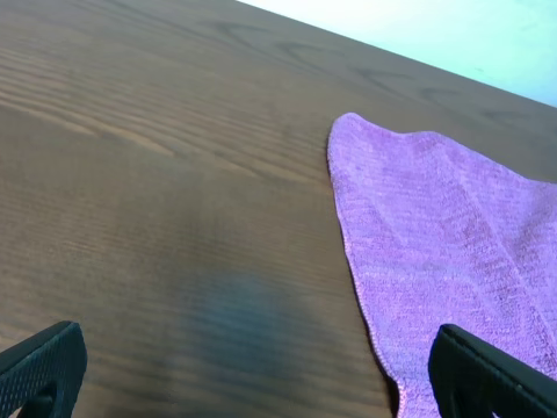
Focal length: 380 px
Operator question: is the cloth at <477, 249> on the right of the gripper?

Yes.

How far must the end effector move forward until its tips are level with the cloth at <477, 249>, in cm? Leave out the unit.

22.0

